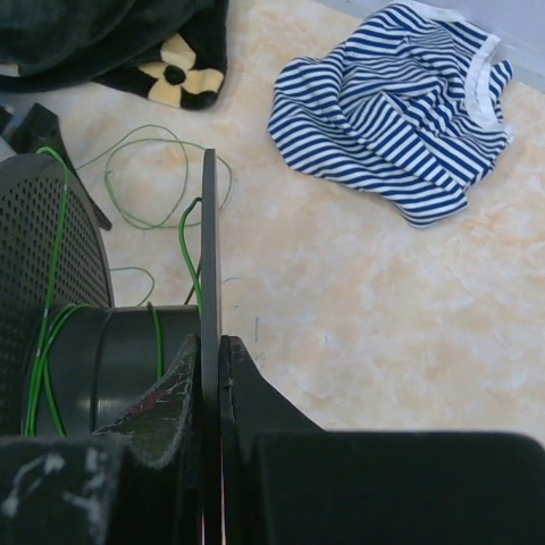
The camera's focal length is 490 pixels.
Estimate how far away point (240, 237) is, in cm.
50.0
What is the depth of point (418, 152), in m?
0.46
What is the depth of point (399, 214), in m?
0.49
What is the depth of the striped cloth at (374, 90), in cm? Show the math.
Actual size ≈ 21.3 cm
Edges: (307, 58), (500, 151)
Size in pixels = √((500 − 307)² + (151 − 58)²) = 214 px
Distance = focal length × actual size ÷ size in pixels = 490 × 21.3 ÷ 214 = 48.8 cm
